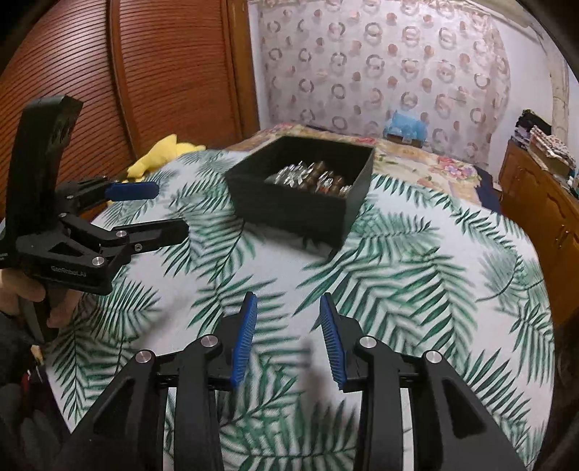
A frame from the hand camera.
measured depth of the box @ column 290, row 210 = 20 cm
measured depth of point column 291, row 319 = 16 cm
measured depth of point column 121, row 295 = 18 cm
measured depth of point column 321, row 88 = 168 cm
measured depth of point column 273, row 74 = 176 cm
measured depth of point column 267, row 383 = 12 cm
